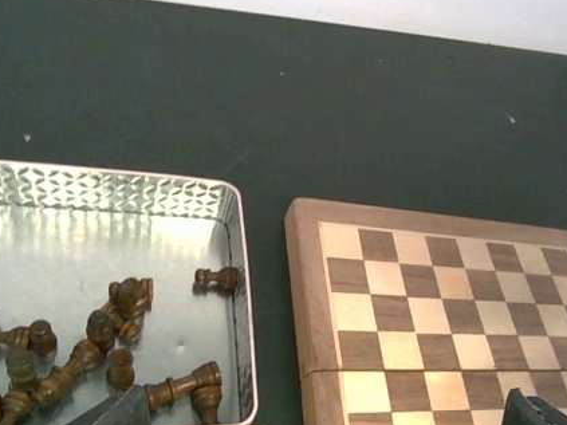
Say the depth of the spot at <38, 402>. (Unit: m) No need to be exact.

The spot at <38, 402> appears at a camera distance of 0.29 metres.

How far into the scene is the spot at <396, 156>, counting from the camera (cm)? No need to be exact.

The camera sees the spot at <396, 156> at a depth of 52 centimetres.

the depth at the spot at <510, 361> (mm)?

The spot at <510, 361> appears at a camera distance of 377 millimetres.

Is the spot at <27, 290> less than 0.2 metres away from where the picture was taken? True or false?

false

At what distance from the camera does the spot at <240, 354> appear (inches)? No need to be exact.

In camera coordinates, the spot at <240, 354> has a depth of 13 inches.

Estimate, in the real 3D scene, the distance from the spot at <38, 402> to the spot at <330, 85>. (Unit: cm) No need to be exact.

The estimated distance from the spot at <330, 85> to the spot at <38, 402> is 41 centimetres.

